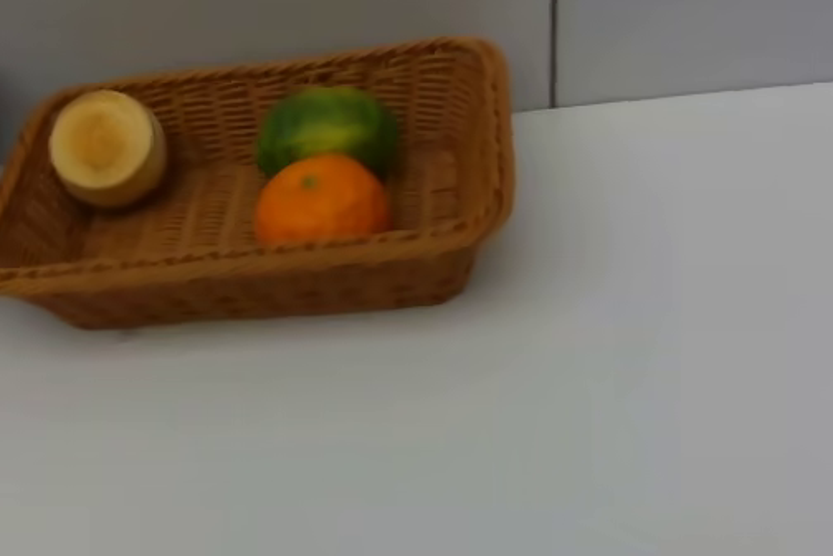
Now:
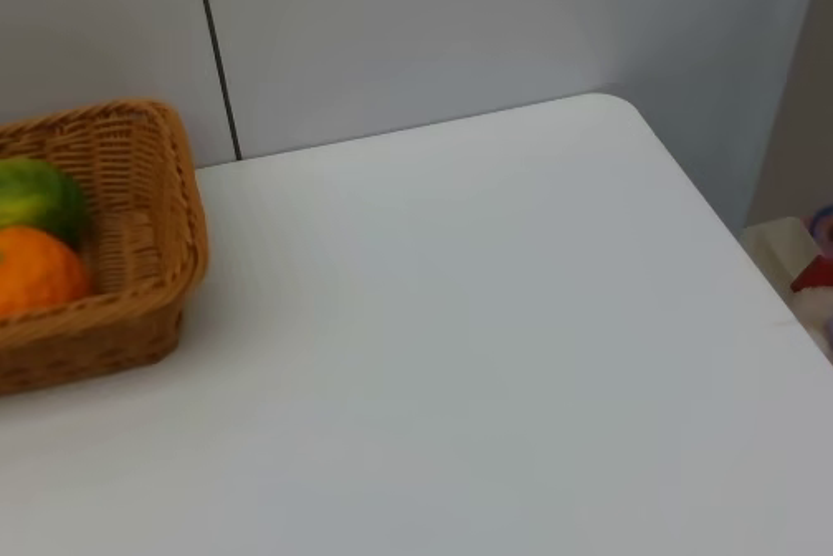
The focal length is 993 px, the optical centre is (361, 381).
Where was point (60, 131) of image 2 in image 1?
[385, 64]
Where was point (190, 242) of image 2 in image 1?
[497, 187]
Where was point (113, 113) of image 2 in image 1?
[438, 49]
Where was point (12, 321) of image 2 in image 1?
[318, 246]
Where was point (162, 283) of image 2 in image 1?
[463, 225]
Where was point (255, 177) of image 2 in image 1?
[574, 126]
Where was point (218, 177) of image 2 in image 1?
[534, 123]
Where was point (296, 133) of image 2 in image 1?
[620, 84]
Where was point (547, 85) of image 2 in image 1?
out of view
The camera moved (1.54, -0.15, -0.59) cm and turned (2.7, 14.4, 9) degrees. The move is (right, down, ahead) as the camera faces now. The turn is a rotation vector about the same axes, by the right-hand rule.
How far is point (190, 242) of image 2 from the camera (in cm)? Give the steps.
In image 1: (497, 187)
Lens distortion: small
Corrected for the turn = (497, 187) rotated by (-2.7, -14.4, -9) degrees = (219, 236)
Parallax in x = 219 - 190 = 29 px
Pixels from centre = 219 - 361 = -142 px
Depth = (focal length * move right - pixels from centre * move ahead) / parallax = (993 * 1.54 - (-142) * (-0.59)) / 29 = (1529.22 - 83.78) / 29 = 1445.44 / 29 = 49.8 cm
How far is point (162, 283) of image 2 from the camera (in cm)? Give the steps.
In image 1: (463, 225)
Lens distortion: small
Corrected for the turn = (463, 225) rotated by (-2.7, -14.4, -9) degrees = (191, 277)
Parallax in x = 191 - 162 = 29 px
Pixels from centre = 191 - 361 = -170 px
Depth = (focal length * move right - pixels from centre * move ahead) / parallax = (993 * 1.54 - (-170) * (-0.59)) / 29 = (1529.22 - 100.3) / 29 = 1428.92 / 29 = 49.3 cm
